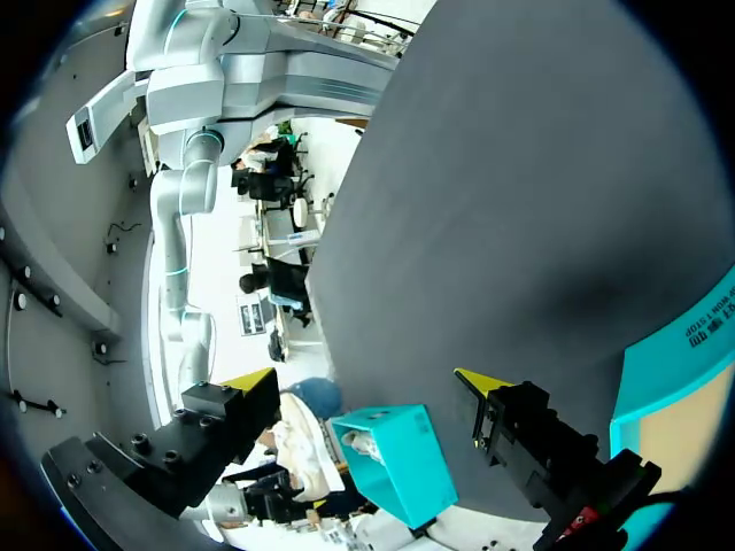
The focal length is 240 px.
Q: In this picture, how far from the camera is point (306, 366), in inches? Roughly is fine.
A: 121 in
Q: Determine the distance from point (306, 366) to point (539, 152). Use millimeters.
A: 3321 mm
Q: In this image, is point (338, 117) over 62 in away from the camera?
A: no
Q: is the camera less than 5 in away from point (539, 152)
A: no
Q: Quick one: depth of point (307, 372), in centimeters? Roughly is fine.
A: 305 cm
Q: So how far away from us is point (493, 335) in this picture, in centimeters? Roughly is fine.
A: 32 cm
